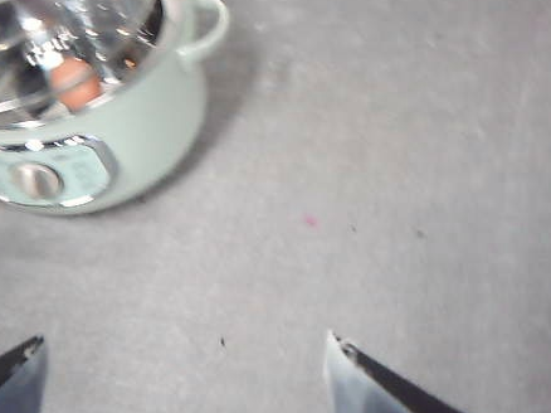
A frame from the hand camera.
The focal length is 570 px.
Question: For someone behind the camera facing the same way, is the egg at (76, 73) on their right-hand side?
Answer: no

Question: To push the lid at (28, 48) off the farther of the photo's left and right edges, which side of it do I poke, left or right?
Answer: left

